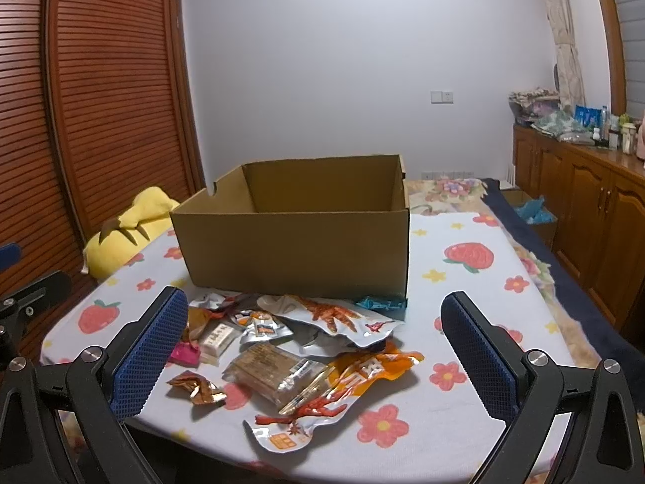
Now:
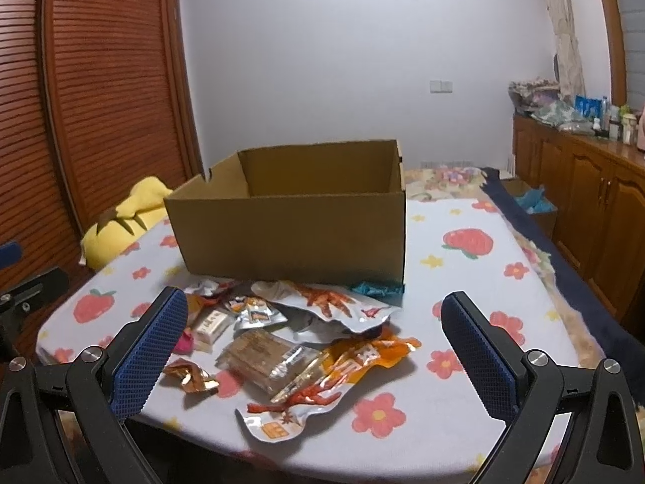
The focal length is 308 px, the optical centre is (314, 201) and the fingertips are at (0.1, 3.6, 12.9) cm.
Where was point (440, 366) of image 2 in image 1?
[442, 379]
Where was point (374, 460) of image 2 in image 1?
[378, 469]
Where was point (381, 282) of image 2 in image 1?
[384, 296]
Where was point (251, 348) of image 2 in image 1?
[258, 361]
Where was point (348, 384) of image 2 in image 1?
[354, 396]
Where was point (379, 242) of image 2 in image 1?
[382, 258]
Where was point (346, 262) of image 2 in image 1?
[350, 277]
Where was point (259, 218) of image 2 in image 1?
[264, 233]
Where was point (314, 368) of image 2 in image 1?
[321, 381]
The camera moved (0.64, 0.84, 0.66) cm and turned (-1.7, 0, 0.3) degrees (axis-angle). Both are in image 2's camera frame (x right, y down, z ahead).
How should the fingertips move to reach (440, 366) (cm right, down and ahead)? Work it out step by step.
Match in image 1: (442, 379)
Lens distortion: too large to triangulate
Depth by eye ≈ 23.3 cm
Right of the camera ≈ 11.5 cm
Down from the camera ≈ 15.0 cm
Offset = (right, down, depth) − fingertips = (11.5, 15.0, 23.3) − (0.1, 3.6, 12.9) = (11.4, 11.4, 10.4) cm
Between the fingers? no
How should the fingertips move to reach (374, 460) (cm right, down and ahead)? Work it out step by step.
Match in image 1: (378, 469)
Lens distortion: too large to triangulate
Depth by eye ≈ 16.3 cm
Right of the camera ≈ 4.4 cm
Down from the camera ≈ 19.0 cm
Offset = (right, down, depth) − fingertips = (4.4, 19.0, 16.3) − (0.1, 3.6, 12.9) = (4.3, 15.4, 3.4) cm
Between the fingers? no
